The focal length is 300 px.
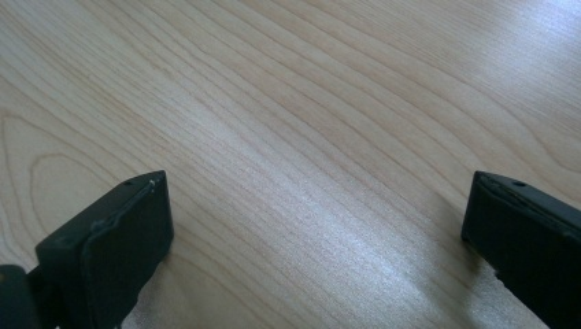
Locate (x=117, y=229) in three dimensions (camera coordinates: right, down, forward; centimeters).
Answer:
(-3.5, 1.3, 5.9)

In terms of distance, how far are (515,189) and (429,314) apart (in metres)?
0.043

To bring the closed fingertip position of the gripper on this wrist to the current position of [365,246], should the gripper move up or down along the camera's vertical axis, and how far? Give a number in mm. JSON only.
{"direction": "down", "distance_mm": 20}

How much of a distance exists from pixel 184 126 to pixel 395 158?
8.1 centimetres

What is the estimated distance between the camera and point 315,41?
136mm

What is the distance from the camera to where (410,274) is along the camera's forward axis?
91 mm

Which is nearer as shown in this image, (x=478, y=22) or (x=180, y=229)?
(x=180, y=229)

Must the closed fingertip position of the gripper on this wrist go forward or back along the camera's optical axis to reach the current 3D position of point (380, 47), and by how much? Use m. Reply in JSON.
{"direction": "forward", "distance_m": 0.022}

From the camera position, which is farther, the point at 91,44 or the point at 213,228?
the point at 91,44

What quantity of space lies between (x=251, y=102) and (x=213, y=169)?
3.2 centimetres

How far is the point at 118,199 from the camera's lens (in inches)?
2.57

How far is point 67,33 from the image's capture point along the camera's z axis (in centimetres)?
14.0

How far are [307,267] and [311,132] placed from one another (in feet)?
0.163

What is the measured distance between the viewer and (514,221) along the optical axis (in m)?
0.066

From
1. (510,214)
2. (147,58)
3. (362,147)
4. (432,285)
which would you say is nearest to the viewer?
(510,214)

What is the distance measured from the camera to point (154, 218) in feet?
0.242

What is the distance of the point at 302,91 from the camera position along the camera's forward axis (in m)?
0.123

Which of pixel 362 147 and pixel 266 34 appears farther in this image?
pixel 266 34

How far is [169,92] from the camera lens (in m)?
0.123

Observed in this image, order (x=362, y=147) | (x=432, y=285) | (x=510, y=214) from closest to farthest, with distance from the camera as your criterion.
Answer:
1. (x=510, y=214)
2. (x=432, y=285)
3. (x=362, y=147)

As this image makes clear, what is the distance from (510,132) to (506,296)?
0.201 ft

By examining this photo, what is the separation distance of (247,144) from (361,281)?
6.1 centimetres

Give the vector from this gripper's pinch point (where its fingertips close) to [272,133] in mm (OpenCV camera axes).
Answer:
(-16, -18, 2)

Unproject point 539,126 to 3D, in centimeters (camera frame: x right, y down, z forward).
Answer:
(9.7, -1.4, 11.5)

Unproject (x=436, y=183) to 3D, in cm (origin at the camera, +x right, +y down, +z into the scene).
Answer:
(5.2, 0.7, 10.4)

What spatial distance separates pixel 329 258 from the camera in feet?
0.307

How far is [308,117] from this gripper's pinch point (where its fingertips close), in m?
0.025
